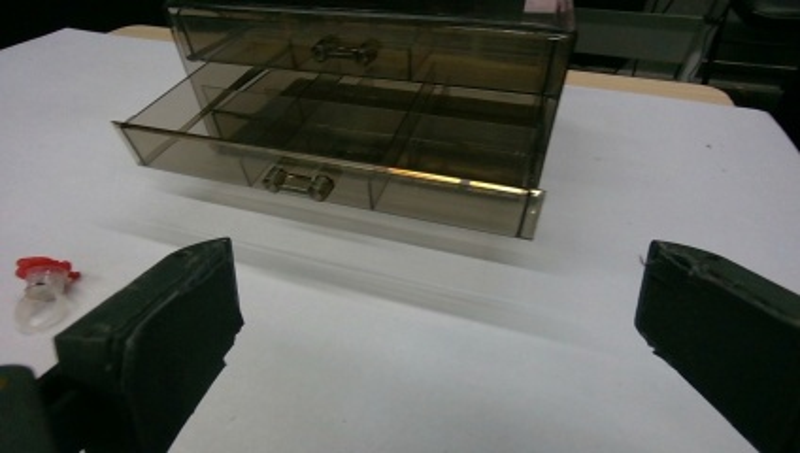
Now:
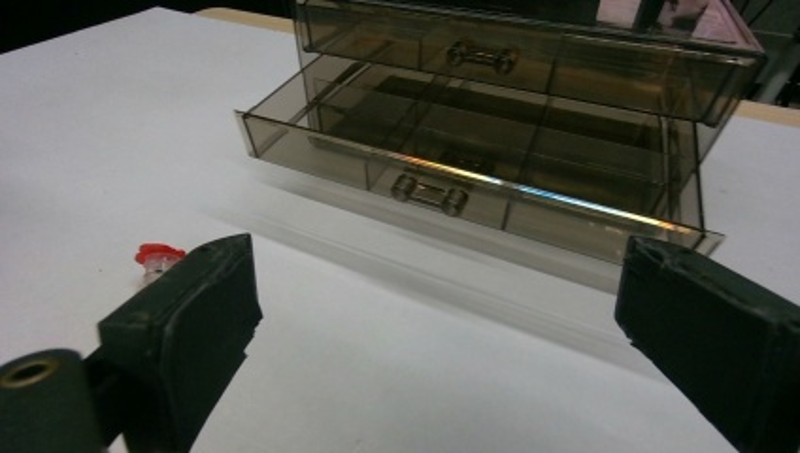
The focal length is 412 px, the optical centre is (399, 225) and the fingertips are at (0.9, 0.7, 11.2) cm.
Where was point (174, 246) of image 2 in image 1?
[57, 258]
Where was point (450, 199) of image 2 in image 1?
[314, 185]
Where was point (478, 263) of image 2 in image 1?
[364, 245]
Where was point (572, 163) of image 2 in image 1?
[452, 144]
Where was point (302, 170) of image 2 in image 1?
[190, 174]
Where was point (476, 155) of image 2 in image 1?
[365, 145]
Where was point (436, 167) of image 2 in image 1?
[304, 156]
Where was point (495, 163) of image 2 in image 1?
[381, 151]
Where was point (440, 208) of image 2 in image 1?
[308, 194]
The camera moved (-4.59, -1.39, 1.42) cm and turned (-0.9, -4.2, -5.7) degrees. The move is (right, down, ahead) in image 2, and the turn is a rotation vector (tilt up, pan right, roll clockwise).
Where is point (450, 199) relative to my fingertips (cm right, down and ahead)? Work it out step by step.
Match in image 1: (314, 185)
Lens distortion: small
Corrected for the turn = (314, 185) rotated by (0.9, 4.2, 5.7) degrees = (350, 172)
Shift in x = 350 - 450 = -100 px
Pixels from centre = 350 - 399 = -49 px
Depth = (focal length × move right - pixels from centre × move ahead) / shift = (412 × (-4.59) - (-49) × 1.42) / (-100) = (-1891.08 - (-69.58)) / (-100) = -1821.5 / (-100) = 18.2 cm
Right of the camera = (x - centre x) × depth / focal length = (450 - 399) × 18.2 / 412 = 2.3 cm
Down from the camera = (y - centre y) × depth / focal length = (199 - 225) × 18.2 / 412 = -1.1 cm
From the fingertips = (right, down, depth) - fingertips = (2.3, -1.1, 18.2) - (0.9, 0.7, 11.2) = (1.4, -1.8, 7.0) cm
Between the fingers? no
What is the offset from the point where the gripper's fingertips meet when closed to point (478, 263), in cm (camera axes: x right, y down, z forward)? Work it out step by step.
Match in image 1: (364, 245)
Lens distortion: small
Corrected for the turn = (364, 245) rotated by (0.9, 4.2, 5.7) degrees = (393, 236)
Shift in x = 393 - 478 = -85 px
Pixels from centre = 393 - 399 = -6 px
Depth = (focal length × move right - pixels from centre × move ahead) / shift = (412 × (-4.59) - (-6) × 1.42) / (-85) = (-1891.08 - (-8.52)) / (-85) = -1882.56 / (-85) = 22.1 cm
Right of the camera = (x - centre x) × depth / focal length = (478 - 399) × 22.1 / 412 = 4.2 cm
Down from the camera = (y - centre y) × depth / focal length = (263 - 225) × 22.1 / 412 = 2.0 cm
From the fingertips = (right, down, depth) - fingertips = (4.2, 2.0, 22.1) - (0.9, 0.7, 11.2) = (3.3, 1.3, 10.9) cm
Between the fingers? no
